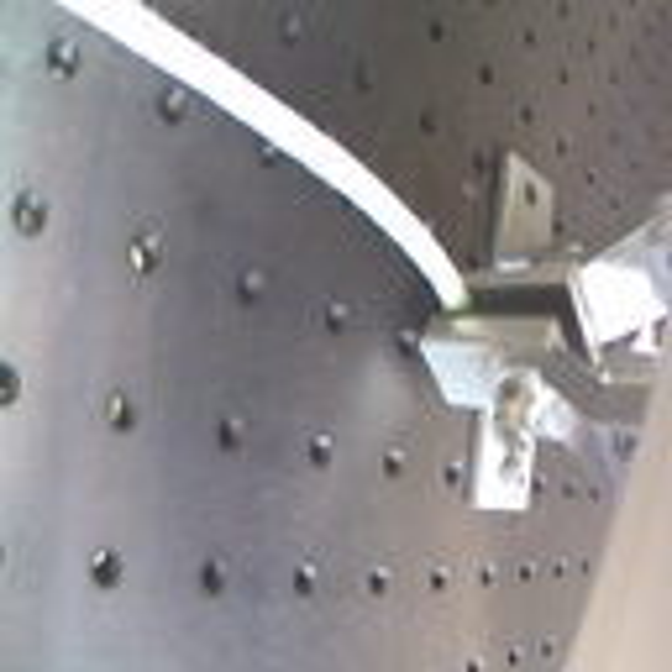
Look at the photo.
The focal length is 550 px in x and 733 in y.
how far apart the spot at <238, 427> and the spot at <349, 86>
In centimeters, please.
Best guess: 7.2 centimeters.
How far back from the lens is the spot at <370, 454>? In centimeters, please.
About 14.4 centimeters.
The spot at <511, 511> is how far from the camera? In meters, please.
Roughly 0.182 meters.
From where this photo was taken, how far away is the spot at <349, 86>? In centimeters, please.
It's about 14.0 centimeters away.
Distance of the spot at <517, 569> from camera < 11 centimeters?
Nope.
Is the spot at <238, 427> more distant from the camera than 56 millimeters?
Yep.
